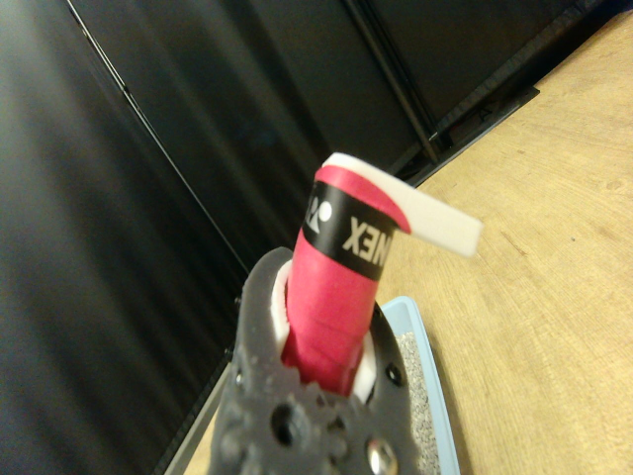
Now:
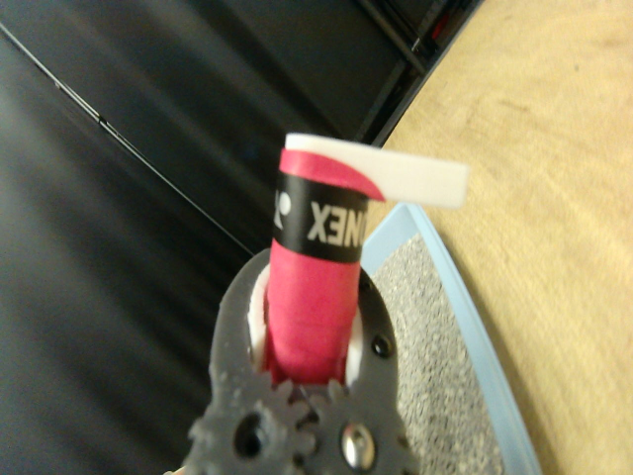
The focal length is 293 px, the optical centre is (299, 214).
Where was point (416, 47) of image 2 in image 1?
[433, 139]
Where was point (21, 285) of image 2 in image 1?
out of view
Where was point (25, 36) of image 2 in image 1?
out of view
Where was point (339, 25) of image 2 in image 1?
[372, 95]
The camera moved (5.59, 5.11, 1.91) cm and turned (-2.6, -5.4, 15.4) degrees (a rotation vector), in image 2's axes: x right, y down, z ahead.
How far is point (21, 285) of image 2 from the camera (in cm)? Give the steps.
Same point in image 1: out of view, so can't triangulate
Depth: about 61.5 cm
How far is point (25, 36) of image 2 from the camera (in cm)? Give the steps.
Same point in image 1: out of view, so can't triangulate
Depth: about 61.4 cm
